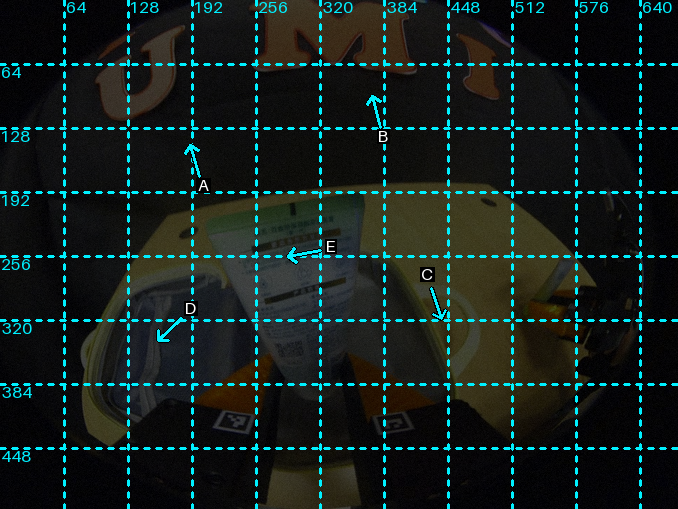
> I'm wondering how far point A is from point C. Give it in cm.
About 67.3 centimeters
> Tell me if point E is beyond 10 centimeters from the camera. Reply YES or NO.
NO
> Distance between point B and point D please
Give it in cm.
About 69.2 centimeters
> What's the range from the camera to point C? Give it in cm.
About 30.0 centimeters
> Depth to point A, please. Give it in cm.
About 41.3 centimeters
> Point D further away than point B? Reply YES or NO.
NO
